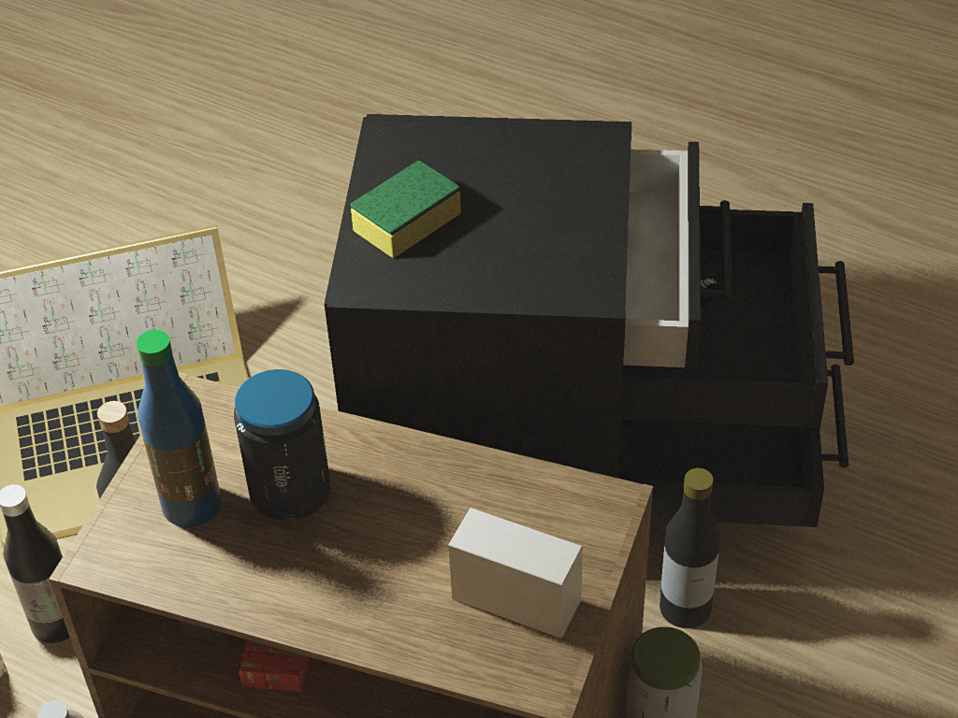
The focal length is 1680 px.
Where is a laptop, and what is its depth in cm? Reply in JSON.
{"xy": [95, 356], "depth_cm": 216.2}
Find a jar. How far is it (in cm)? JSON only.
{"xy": [282, 444], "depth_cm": 156.8}
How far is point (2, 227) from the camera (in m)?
2.44
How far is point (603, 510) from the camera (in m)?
1.65
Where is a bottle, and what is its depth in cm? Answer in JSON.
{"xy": [175, 437], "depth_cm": 155.9}
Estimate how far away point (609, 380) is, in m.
1.73
